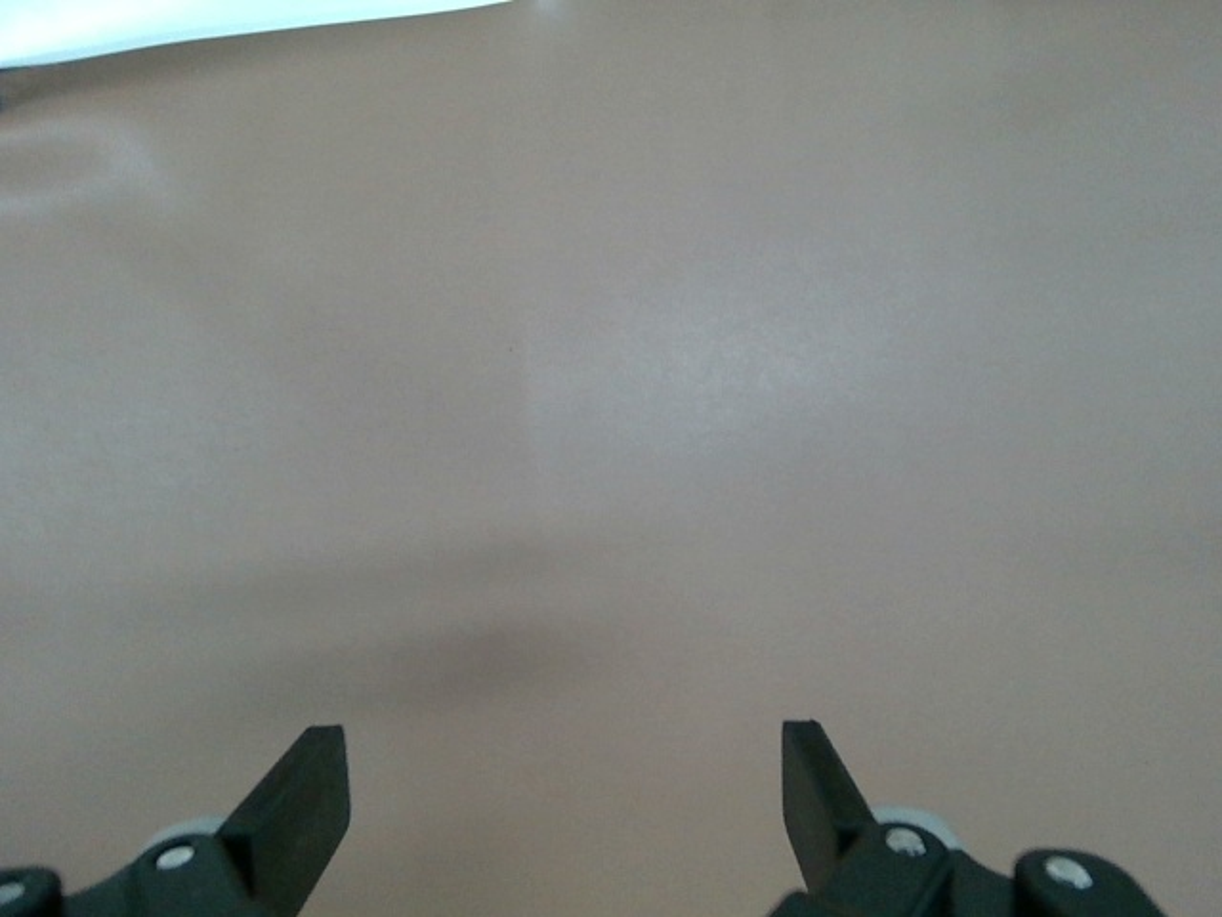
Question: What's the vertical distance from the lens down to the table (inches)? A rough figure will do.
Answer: 25

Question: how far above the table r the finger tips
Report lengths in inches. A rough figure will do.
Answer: 18

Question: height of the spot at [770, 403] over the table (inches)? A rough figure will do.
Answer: 0

